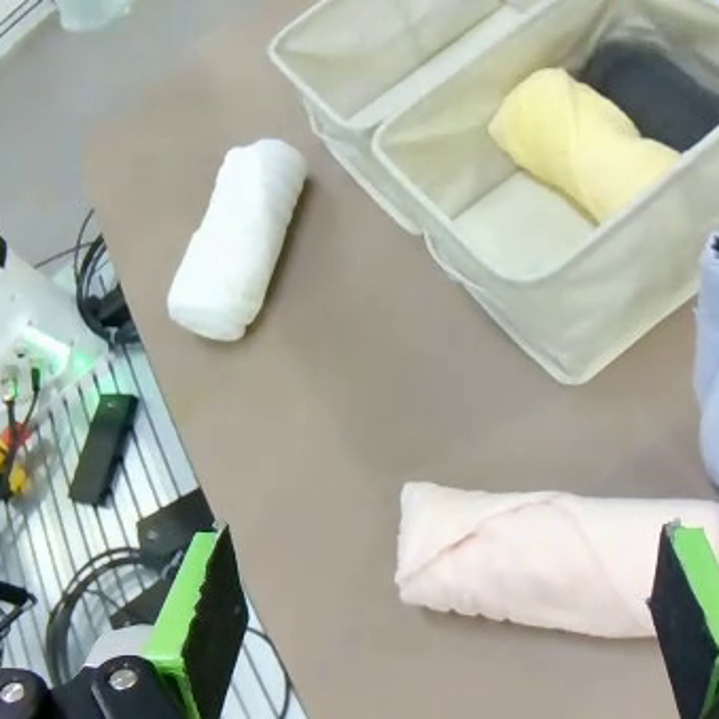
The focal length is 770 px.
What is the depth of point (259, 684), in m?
0.701
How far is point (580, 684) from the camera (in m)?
0.471
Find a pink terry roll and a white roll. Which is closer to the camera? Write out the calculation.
Pink terry roll: at (565, 563), depth ~ 44.1 cm
White roll: at (221, 283), depth ~ 67.9 cm
Compare the depths: 44.1 < 67.9
Closer: pink terry roll
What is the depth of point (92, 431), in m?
0.929
